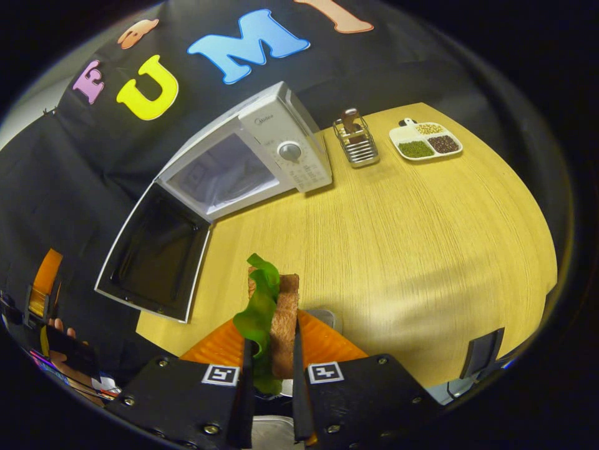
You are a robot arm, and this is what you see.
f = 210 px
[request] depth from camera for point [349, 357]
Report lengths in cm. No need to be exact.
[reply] 8 centimetres
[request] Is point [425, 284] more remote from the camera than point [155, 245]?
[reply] no
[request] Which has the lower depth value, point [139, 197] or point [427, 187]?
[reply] point [427, 187]
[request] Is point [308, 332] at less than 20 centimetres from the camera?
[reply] yes
